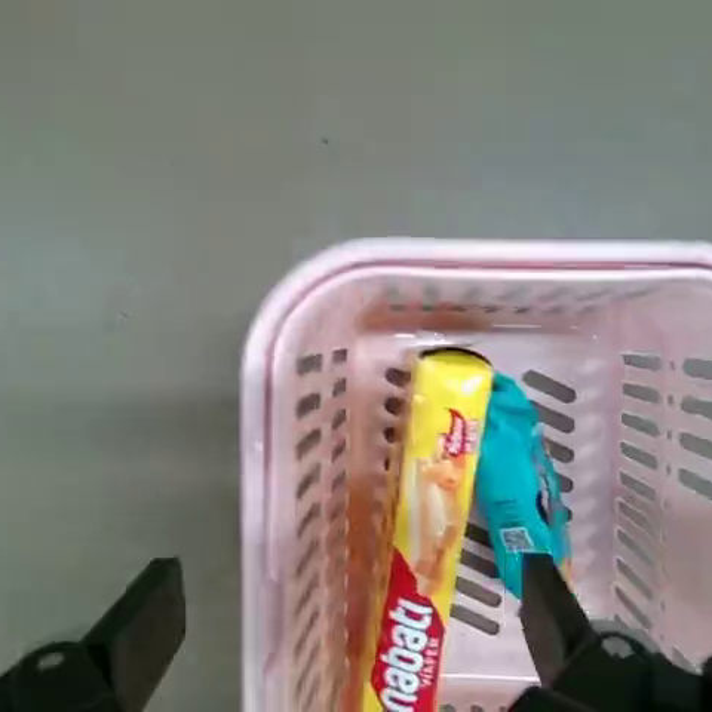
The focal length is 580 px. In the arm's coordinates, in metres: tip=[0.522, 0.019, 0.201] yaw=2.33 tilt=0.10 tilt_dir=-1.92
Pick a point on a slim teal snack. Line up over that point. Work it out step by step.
Slim teal snack: at (513, 467)
Spot straight below the gripper: (390, 439)
Offset right in the picture ≈ 0.066 m
Offset up in the picture ≈ -0.007 m
Picture right, in the arm's axes = (cos(yaw), sin(yaw)) = (cos(2.33), sin(2.33)) = (-0.688, 0.725)
Picture up, in the arm's axes = (-sin(yaw), cos(yaw)) = (-0.725, -0.688)
Move = offset right · picture right + offset up · picture up = 0.066 · (-0.688, 0.725) + (-0.007) · (-0.725, -0.688) = (-0.040, 0.053) m
Target = tip + move = (0.522, 0.019) + (-0.040, 0.053) = (0.482, 0.072) m
Distance to move = √((-0.040)² + 0.053²) = 0.066 m
Lined up before moving (within 0.02 m)? 0.066 ≥ 0.02, so no
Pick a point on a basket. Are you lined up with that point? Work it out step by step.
Basket: at (672, 362)
Spot straight below the gripper: (390, 439)
Offset right in the picture ≈ 0.135 m
Offset up in the picture ≈ 0.048 m
Picture right, in the arm's axes = (cos(yaw), sin(yaw)) = (cos(2.33), sin(2.33)) = (-0.688, 0.725)
Picture up, in the arm's axes = (-sin(yaw), cos(yaw)) = (-0.725, -0.688)
Move = offset right · picture right + offset up · picture up = 0.135 · (-0.688, 0.725) + 0.048 · (-0.725, -0.688) = (-0.128, 0.065) m
Target = tip + move = (0.522, 0.019) + (-0.128, 0.065) = (0.394, 0.084) m
Distance to move = √((-0.128)² + 0.065²) = 0.144 m
Lined up (within 0.02 m)? 0.144 ≥ 0.02, so no
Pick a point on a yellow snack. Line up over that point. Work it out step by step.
Yellow snack: at (451, 386)
Spot straight below the gripper: (390, 439)
Offset right in the picture ≈ 0.032 m
Offset up in the picture ≈ 0.039 m
Picture right, in the arm's axes = (cos(yaw), sin(yaw)) = (cos(2.33), sin(2.33)) = (-0.688, 0.725)
Picture up, in the arm's axes = (-sin(yaw), cos(yaw)) = (-0.725, -0.688)
Move = offset right · picture right + offset up · picture up = 0.032 · (-0.688, 0.725) + 0.039 · (-0.725, -0.688) = (-0.050, -0.004) m
Target = tip + move = (0.522, 0.019) + (-0.050, -0.004) = (0.472, 0.015) m
Distance to move = √((-0.050)² + (-0.004)²) = 0.050 m
Lined up before moving (within 0.02 m)? 0.050 ≥ 0.02, so no
